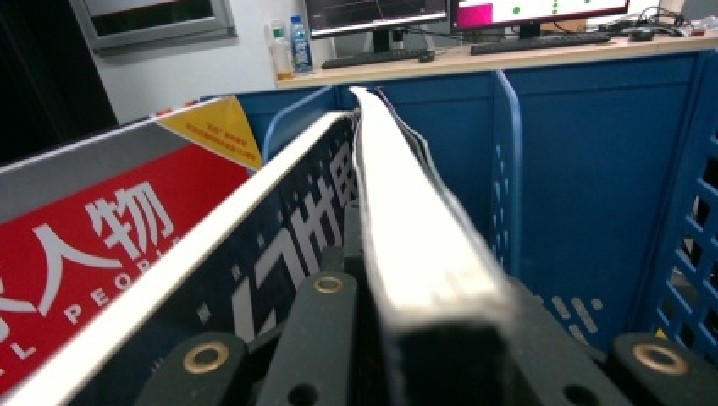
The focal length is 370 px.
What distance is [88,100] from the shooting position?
1247 millimetres

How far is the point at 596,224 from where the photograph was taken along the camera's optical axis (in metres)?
0.194

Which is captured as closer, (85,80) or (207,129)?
(207,129)

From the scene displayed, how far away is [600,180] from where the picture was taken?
18.4cm

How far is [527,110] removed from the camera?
0.178 m

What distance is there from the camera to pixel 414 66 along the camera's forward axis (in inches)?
49.92

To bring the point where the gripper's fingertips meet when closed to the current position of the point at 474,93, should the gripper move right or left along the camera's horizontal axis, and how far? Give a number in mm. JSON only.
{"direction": "right", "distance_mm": 49}

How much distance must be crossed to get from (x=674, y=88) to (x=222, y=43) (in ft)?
4.622

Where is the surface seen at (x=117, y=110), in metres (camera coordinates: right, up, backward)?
(-1.000, 0.384, -1.522)

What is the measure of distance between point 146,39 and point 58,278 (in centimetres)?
154.1

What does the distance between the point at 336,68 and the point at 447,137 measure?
135.8 cm

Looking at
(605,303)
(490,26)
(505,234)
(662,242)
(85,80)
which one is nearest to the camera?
(505,234)

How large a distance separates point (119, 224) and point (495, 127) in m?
0.172

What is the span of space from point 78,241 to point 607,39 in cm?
149.0

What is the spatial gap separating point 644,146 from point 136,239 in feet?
0.775

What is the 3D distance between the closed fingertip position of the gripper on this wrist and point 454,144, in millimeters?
99

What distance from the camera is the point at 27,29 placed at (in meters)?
1.157

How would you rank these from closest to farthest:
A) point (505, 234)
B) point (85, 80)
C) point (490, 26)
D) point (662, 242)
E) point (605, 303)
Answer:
1. point (505, 234)
2. point (662, 242)
3. point (605, 303)
4. point (85, 80)
5. point (490, 26)

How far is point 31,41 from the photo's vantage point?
1168mm

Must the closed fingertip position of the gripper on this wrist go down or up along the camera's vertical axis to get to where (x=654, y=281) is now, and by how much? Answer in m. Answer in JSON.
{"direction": "down", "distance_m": 0.035}

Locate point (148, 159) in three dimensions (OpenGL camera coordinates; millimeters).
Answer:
(-97, 20, -169)

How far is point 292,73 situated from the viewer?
1.392 m

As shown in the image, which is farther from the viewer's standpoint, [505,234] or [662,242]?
[662,242]

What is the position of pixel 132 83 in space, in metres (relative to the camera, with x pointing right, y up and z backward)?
(-0.895, 0.475, -1.454)

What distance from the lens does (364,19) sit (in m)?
1.546

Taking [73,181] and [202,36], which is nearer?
[73,181]

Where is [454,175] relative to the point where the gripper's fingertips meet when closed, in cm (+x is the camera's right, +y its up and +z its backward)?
(4.4, 2.2, -8.9)
